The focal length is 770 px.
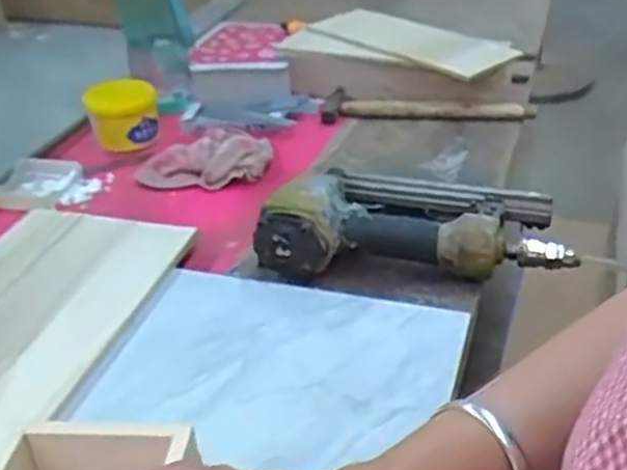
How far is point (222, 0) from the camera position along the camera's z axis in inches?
52.15

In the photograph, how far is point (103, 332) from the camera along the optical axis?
1.886 ft

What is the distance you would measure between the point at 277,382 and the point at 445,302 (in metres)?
0.156

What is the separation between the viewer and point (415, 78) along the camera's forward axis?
90.2cm

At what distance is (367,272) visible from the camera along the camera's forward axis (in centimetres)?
63.0

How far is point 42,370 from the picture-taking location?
54.4 centimetres

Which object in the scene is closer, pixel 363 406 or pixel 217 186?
pixel 363 406

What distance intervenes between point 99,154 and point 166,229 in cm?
24.2

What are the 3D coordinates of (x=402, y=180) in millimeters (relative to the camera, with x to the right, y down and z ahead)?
(85, -53, 730)

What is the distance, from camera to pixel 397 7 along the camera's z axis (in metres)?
1.331

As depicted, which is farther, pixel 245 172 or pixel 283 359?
pixel 245 172

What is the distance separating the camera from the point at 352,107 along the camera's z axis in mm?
929

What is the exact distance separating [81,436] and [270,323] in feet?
0.611

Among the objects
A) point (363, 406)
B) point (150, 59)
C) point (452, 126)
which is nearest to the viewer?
point (363, 406)

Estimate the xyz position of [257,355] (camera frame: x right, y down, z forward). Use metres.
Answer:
(-0.040, 0.086, 0.555)

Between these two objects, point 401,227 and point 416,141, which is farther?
point 416,141

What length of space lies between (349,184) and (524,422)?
0.417 m

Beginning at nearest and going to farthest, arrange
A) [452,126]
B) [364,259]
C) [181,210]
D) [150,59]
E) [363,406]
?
[363,406]
[364,259]
[181,210]
[452,126]
[150,59]

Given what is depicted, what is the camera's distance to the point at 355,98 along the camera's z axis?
0.928 metres

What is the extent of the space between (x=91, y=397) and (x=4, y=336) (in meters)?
0.106

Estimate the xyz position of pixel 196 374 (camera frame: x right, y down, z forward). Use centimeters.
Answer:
(-8.1, 9.7, 54.2)

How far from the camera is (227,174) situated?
0.796m

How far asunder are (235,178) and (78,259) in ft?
0.690
